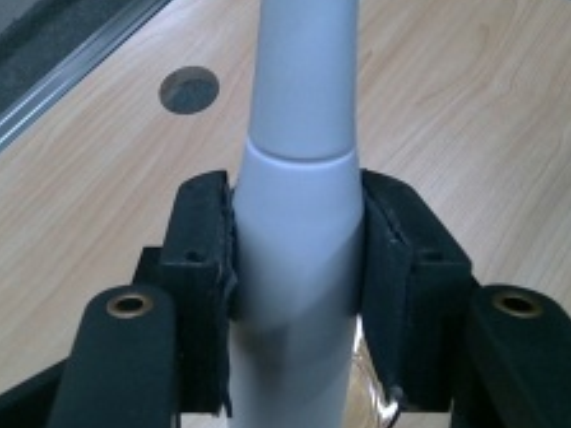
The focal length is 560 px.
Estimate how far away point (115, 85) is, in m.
0.462
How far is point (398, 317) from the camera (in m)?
0.078
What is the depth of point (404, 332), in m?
0.077
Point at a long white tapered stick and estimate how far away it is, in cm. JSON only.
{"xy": [299, 184], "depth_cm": 8.3}
